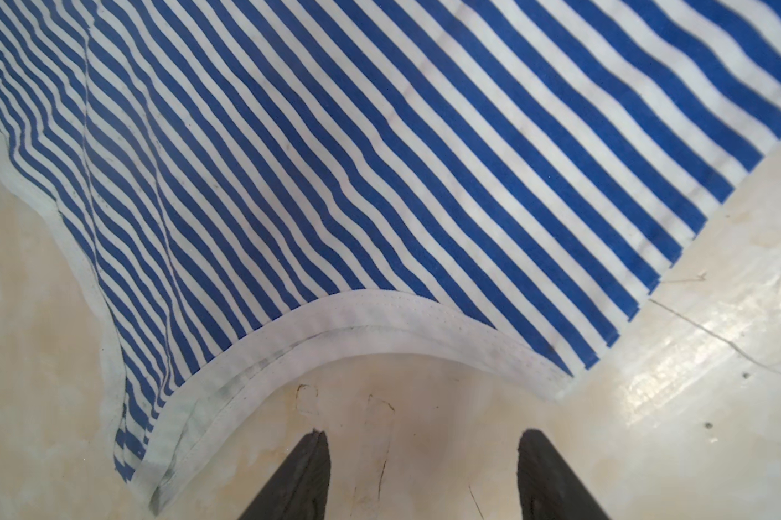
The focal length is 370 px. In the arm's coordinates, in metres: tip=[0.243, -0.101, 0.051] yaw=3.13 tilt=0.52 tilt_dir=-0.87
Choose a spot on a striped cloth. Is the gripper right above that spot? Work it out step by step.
Striped cloth: pixel (341, 141)
Going straight down, the gripper lands at: (456, 386)
Offset right in the picture ≈ -0.044 m
Offset up in the picture ≈ 0.084 m
Picture right, in the arm's axes = (cos(yaw), sin(yaw)) = (cos(3.13), sin(3.13)) = (-1.000, 0.012)
Picture up, in the arm's axes = (-sin(yaw), cos(yaw)) = (-0.012, -1.000)
Move = offset right * picture right + offset up * picture up = -0.044 * (-1.000, 0.012) + 0.084 * (-0.012, -1.000) = (0.043, -0.085) m
Target = tip + move = (0.243, -0.101) + (0.043, -0.085) = (0.286, -0.186) m
Distance to move = sqrt(0.043^2 + (-0.085)^2) = 0.095 m
Lined up (within 0.02 m)? 0.095 >= 0.02, so no
